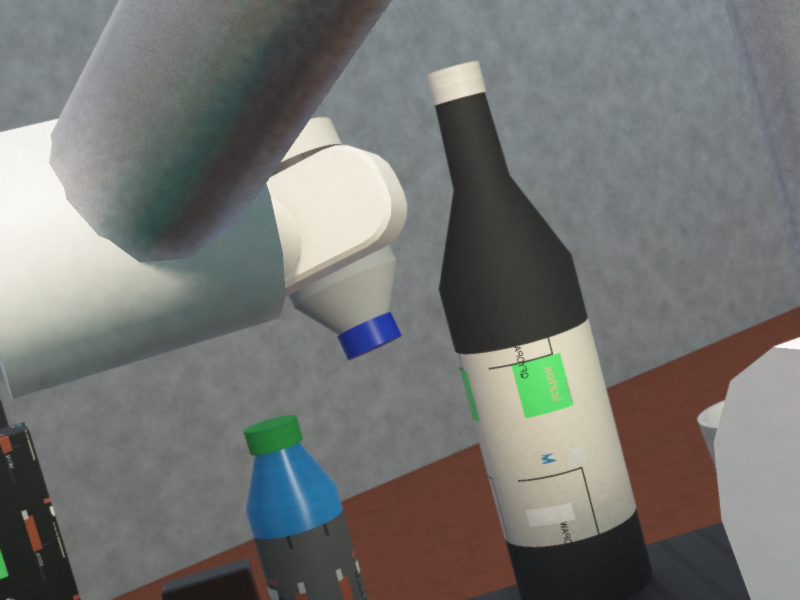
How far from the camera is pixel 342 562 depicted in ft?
2.221

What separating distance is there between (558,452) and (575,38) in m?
3.564

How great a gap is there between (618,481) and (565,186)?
3394mm

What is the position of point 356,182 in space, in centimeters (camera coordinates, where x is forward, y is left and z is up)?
(52.5, 1.8, 4.9)

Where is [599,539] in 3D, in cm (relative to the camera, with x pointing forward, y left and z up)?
(67.1, -10.7, -12.9)

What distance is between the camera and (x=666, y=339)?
13.817 ft

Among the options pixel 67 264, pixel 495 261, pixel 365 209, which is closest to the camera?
pixel 67 264

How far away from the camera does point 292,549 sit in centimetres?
66.7

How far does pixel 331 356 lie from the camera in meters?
3.543

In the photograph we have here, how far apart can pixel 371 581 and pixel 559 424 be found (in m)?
2.182

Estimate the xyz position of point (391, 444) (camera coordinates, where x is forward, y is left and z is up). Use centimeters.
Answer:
(363.1, 2.5, -42.0)

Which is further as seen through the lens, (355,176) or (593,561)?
(593,561)

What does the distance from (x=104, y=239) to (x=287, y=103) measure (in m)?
0.073

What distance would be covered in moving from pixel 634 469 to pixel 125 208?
2.833 meters

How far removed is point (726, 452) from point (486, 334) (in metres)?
0.408

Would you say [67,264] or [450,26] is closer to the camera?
[67,264]

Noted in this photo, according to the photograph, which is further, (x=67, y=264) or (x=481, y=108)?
(x=481, y=108)

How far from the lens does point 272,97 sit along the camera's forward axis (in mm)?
333

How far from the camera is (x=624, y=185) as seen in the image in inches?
163.31

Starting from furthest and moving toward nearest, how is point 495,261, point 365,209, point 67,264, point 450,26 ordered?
point 450,26, point 495,261, point 365,209, point 67,264

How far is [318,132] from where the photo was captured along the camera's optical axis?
61.8 cm

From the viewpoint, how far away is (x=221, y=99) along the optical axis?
33.0 centimetres

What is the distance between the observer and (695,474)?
290.8 centimetres
